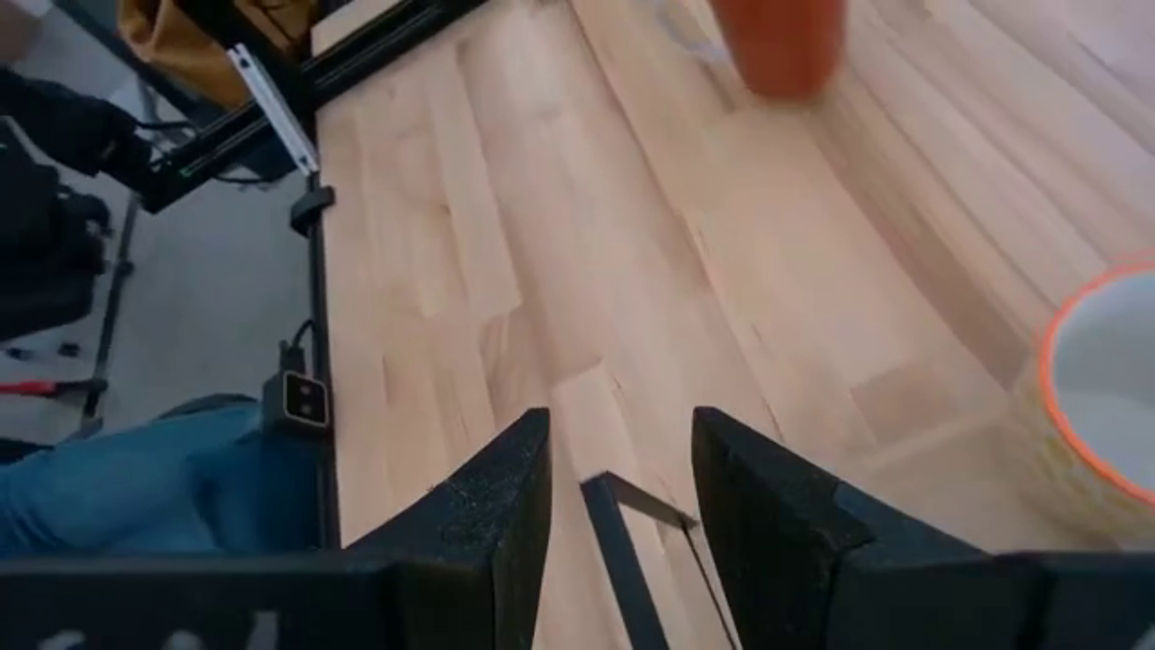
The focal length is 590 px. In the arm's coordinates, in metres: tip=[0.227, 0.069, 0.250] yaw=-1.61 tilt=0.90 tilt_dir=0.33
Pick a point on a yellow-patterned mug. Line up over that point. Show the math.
Yellow-patterned mug: pixel (1101, 399)
Going straight down, the gripper lands at: (788, 559)
Error right in the image ≈ 0.148 m
Error up in the image ≈ 0.058 m
Image right, in the arm's axes = (cos(yaw), sin(yaw)) = (cos(-1.61), sin(-1.61)) = (-0.039, -0.999)
Image up, in the arm's axes = (-sin(yaw), cos(yaw)) = (0.999, -0.039)
Move = error right × image right + error up × image up = 0.148 × (-0.039, -0.999) + 0.058 × (0.999, -0.039) = (0.052, -0.150) m
Goal = tip + move = (0.227, 0.069) + (0.052, -0.150) = (0.279, -0.081) m
Distance to move = √(0.052² + (-0.150)²) = 0.159 m
Already lined up (within 0.02 m)? 0.159 ≥ 0.02, so no
